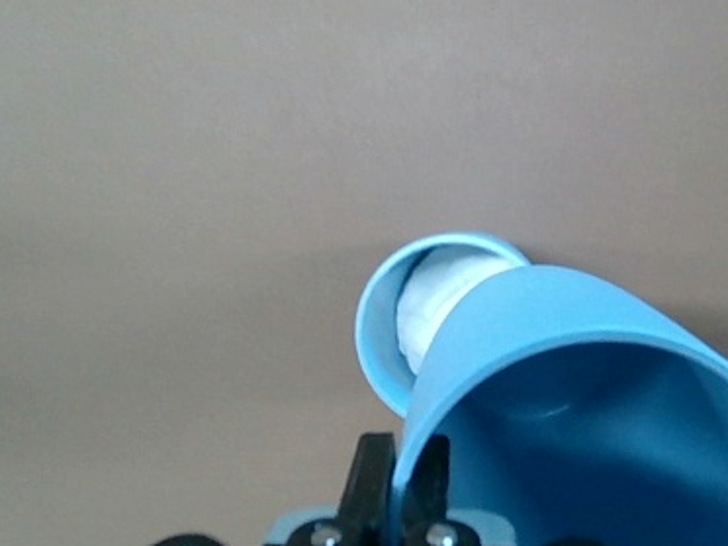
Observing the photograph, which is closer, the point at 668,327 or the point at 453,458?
the point at 668,327

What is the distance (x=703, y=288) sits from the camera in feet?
1.221

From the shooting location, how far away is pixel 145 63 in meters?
0.423

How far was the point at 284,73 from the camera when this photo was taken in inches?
15.99

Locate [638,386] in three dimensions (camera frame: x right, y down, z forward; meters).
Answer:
(0.080, 0.033, 0.216)

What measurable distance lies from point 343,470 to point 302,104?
20.1 centimetres

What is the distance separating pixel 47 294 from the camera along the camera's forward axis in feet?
1.500

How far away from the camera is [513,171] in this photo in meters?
0.386

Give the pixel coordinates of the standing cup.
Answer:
(433,302)

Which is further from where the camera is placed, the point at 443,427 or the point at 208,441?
the point at 208,441

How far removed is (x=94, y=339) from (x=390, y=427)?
176mm

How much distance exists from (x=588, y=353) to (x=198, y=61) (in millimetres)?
279

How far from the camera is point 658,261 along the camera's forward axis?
37.5 centimetres

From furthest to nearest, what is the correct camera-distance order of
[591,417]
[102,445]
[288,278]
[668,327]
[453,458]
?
[102,445] → [288,278] → [591,417] → [453,458] → [668,327]

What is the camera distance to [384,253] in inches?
16.06

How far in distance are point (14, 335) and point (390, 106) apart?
25.6 centimetres

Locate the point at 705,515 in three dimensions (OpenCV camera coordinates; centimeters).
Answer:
(8.0, 5.7, 17.4)

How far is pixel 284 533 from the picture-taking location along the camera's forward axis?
0.445ft
